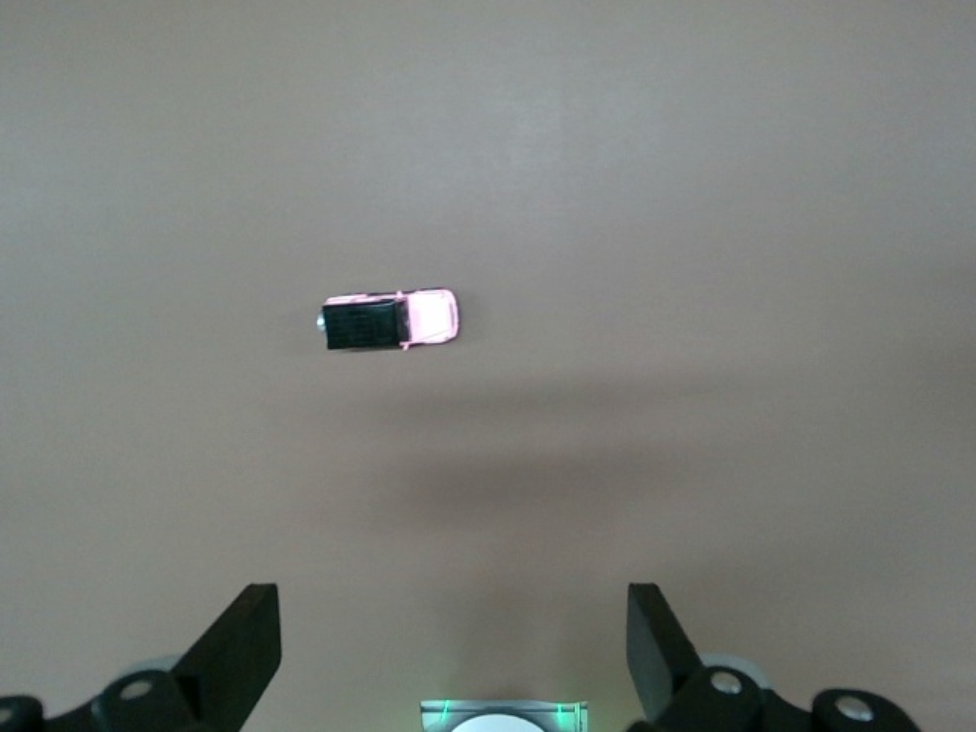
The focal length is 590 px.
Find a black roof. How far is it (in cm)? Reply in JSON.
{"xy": [354, 324], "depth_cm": 55.2}
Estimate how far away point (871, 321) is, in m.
0.57
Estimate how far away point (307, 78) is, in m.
0.55
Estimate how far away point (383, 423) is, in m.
0.62
